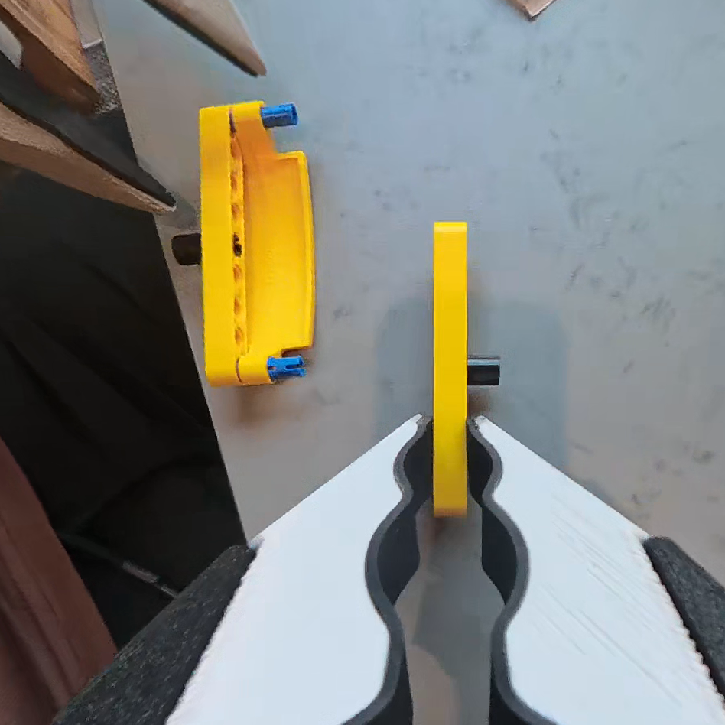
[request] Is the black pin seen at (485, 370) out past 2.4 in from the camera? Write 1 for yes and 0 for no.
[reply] 1
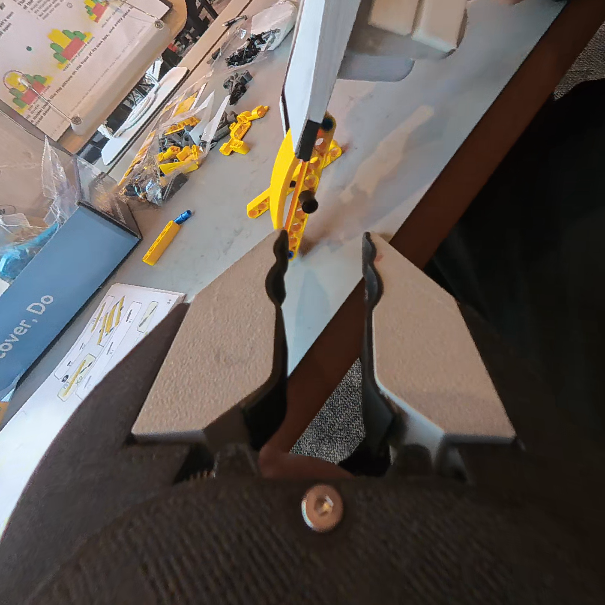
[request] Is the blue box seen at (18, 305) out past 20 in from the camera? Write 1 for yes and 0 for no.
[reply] 0
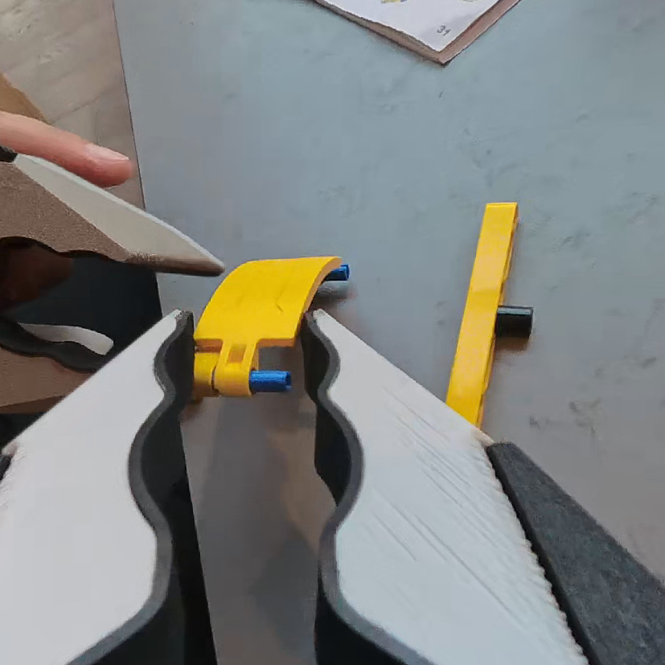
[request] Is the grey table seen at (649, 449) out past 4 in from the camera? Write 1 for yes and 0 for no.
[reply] 1
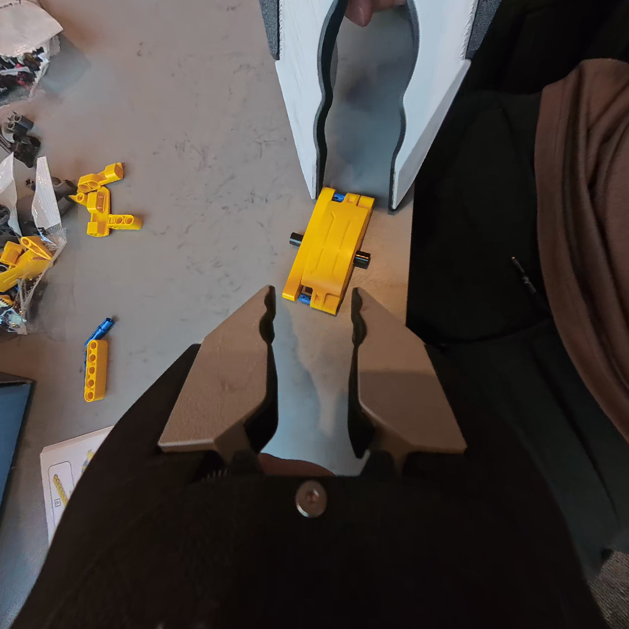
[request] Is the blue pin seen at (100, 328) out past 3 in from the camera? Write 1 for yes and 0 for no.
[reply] 1
